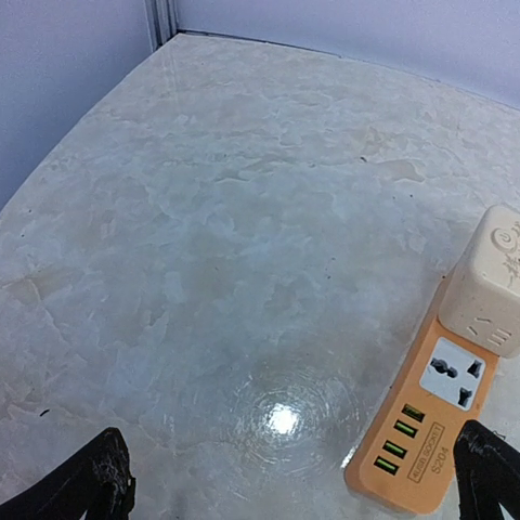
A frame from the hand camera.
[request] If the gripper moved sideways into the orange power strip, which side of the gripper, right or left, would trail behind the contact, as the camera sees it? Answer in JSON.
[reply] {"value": "left"}
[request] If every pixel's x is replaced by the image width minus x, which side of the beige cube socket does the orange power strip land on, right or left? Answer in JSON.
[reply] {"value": "right"}
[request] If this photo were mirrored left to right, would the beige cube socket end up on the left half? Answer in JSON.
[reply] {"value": "yes"}
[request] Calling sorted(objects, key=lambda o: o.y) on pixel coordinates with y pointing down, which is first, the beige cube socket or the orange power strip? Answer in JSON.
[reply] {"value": "the beige cube socket"}
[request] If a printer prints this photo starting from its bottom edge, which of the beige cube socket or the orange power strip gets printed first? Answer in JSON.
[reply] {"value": "the orange power strip"}
